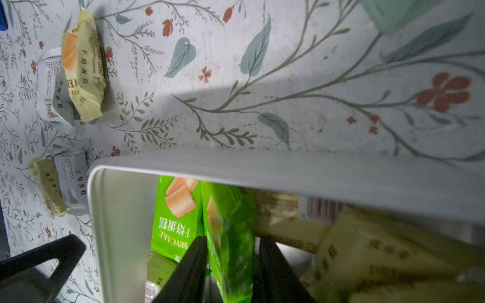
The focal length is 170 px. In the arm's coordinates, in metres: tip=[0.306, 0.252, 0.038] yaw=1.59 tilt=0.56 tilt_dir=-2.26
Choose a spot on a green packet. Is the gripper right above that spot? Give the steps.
Green packet: pixel (229, 207)
Going straight down, the gripper lands at: (235, 245)
Gap right in the picture ≈ 0.004 m
Gap up in the picture ≈ 0.027 m
Picture right, in the arm's axes = (cos(yaw), sin(yaw)) = (cos(1.59), sin(1.59)) = (-0.019, 1.000)
Picture up, in the arm's axes = (-sin(yaw), cos(yaw)) = (-1.000, -0.019)
Move = gap right * picture right + gap up * picture up = 0.004 * (-0.019, 1.000) + 0.027 * (-1.000, -0.019) = (-0.027, 0.003) m
Target = tip + move = (0.306, 0.252) + (-0.027, 0.003) = (0.279, 0.255) m
Distance to move = sqrt((-0.027)^2 + 0.003^2) = 0.027 m
Lined up (within 0.02 m)? 0.027 >= 0.02, so no
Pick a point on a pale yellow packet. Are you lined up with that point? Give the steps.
Pale yellow packet: pixel (81, 55)
Going straight down, the gripper lands at: (235, 245)
Gap right in the picture ≈ -0.156 m
Gap up in the picture ≈ 0.122 m
Picture right, in the arm's axes = (cos(yaw), sin(yaw)) = (cos(1.59), sin(1.59)) = (-0.019, 1.000)
Picture up, in the arm's axes = (-sin(yaw), cos(yaw)) = (-1.000, -0.019)
Move = gap right * picture right + gap up * picture up = -0.156 * (-0.019, 1.000) + 0.122 * (-1.000, -0.019) = (-0.119, -0.158) m
Target = tip + move = (0.306, 0.252) + (-0.119, -0.158) = (0.187, 0.094) m
Distance to move = sqrt((-0.119)^2 + (-0.158)^2) = 0.198 m
Lined up (within 0.02 m)? 0.198 >= 0.02, so no
